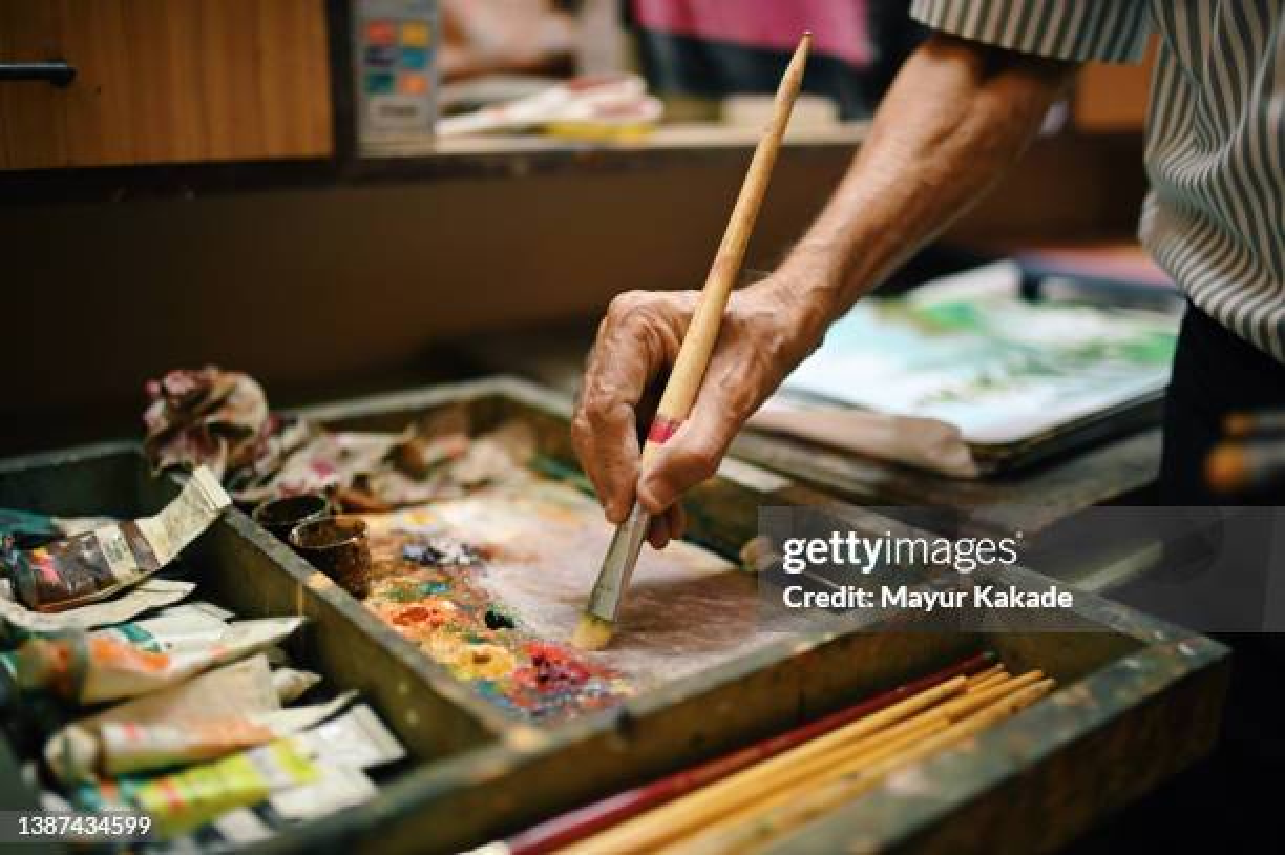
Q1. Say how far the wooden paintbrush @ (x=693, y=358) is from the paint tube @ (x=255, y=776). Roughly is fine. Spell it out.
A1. twenty-nine centimetres

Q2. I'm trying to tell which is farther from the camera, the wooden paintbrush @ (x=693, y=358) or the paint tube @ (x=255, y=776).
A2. the wooden paintbrush

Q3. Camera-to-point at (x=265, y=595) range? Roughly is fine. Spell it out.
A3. eighty-five centimetres

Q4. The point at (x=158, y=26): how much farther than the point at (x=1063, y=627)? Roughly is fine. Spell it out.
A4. sixteen centimetres

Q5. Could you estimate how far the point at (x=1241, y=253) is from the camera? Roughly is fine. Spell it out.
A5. ninety centimetres

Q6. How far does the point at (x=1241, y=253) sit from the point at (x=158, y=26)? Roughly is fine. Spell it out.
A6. sixty-one centimetres

